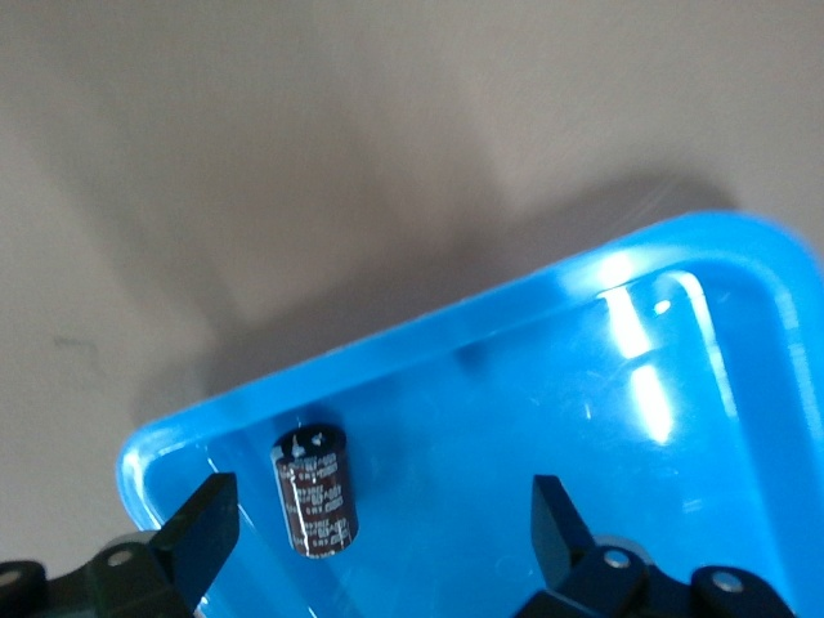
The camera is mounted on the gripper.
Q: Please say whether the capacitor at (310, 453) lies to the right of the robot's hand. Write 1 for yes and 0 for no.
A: 0
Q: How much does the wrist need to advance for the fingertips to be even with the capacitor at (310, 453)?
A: 30 mm
